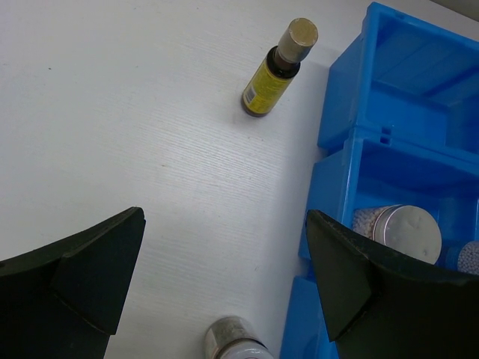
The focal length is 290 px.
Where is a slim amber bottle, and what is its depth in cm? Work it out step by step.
Location: (278, 69)
Edges: (265, 58), (293, 76)
Span in pixels = sqrt((293 - 265)^2 + (76 - 58)^2) = 33 px
Actual span: about 3.4 cm
Depth = focal length * actual span / span in pixels = 290 * 3.4 / 33 = 29.9 cm
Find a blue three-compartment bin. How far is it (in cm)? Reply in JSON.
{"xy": [400, 131], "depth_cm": 30.8}
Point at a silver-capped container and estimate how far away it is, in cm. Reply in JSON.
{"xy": [406, 228], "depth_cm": 24.3}
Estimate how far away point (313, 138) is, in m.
0.408
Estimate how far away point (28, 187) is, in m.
0.329
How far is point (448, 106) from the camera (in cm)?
45.5
